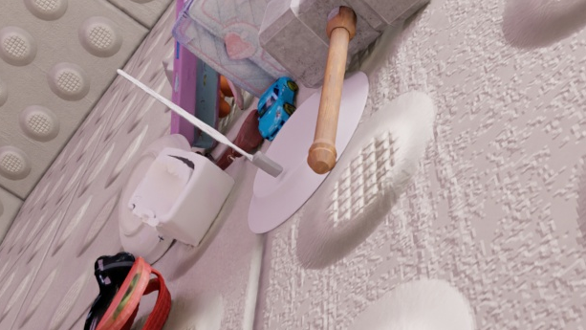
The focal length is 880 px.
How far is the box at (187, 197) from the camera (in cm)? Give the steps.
Edge pixels: (207, 157), (159, 234)
Actual span ≈ 10.5 cm
Apparent span = sqrt((207 - 159)^2 + (234 - 157)^2) = 91 px
Depth = focal length * actual span / apparent span = 880 * 10.5 / 91 = 101.5 cm
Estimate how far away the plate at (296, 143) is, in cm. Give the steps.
Edge pixels: (361, 71), (249, 228)
Actual span ≈ 18.9 cm
Apparent span = sqrt((361 - 249)^2 + (228 - 71)^2) = 193 px
Depth = focal length * actual span / apparent span = 880 * 18.9 / 193 = 86.2 cm
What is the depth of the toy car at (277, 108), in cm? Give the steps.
Edge pixels: (297, 84), (259, 133)
Actual span ≈ 7.0 cm
Apparent span = sqrt((297 - 259)^2 + (133 - 84)^2) = 62 px
Depth = focal length * actual span / apparent span = 880 * 7.0 / 62 = 99.4 cm
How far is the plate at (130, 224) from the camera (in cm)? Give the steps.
Edge pixels: (164, 136), (138, 256)
Actual span ≈ 16.3 cm
Apparent span = sqrt((164 - 138)^2 + (256 - 136)^2) = 123 px
Depth = focal length * actual span / apparent span = 880 * 16.3 / 123 = 116.6 cm
